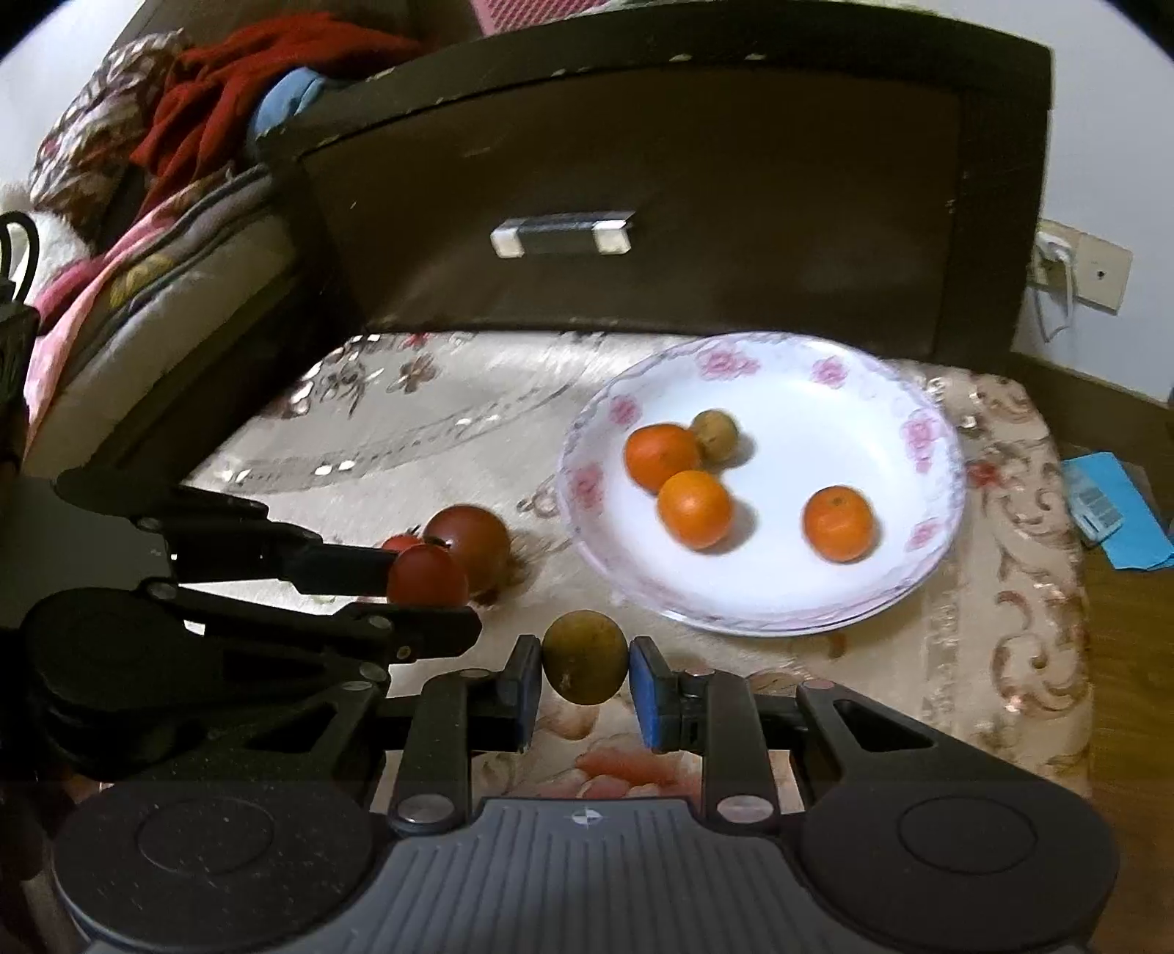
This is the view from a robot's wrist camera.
**Question:** Would it be correct to say the red fruit located at (x=425, y=574) sits farther from the lens than the floral-covered stool located at (x=397, y=428)?
**Answer:** No.

**Question:** Which way should I push the orange fruit located at (x=695, y=505) to get it closer to the floral-covered stool located at (x=397, y=428): left or right, from the camera's view?
**Answer:** Left.

**Question:** Which object has less sideways clearance from the picture's left border, the orange fruit located at (x=695, y=505) or the floral-covered stool located at (x=397, y=428)?
**Answer:** The floral-covered stool.

**Question:** Would it be correct to say the red fruit located at (x=425, y=574) sits farther from the lens than the floral-covered stool located at (x=397, y=428)?
**Answer:** No.

